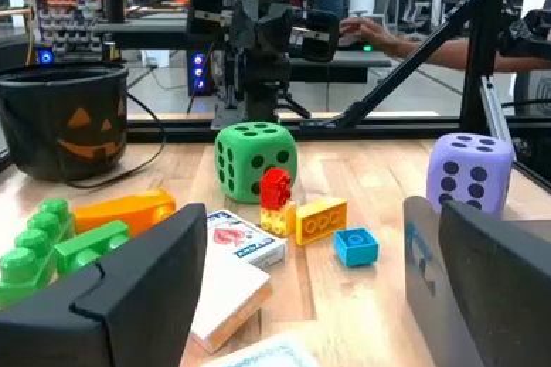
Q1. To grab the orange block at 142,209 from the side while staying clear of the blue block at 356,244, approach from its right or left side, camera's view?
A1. Left

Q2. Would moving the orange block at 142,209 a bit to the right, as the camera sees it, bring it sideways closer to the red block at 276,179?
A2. Yes

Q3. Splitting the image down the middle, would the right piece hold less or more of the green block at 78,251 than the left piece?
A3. Less

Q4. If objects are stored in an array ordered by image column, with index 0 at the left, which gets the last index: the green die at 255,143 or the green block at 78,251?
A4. The green die

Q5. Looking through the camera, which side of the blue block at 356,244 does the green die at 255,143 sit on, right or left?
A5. Left

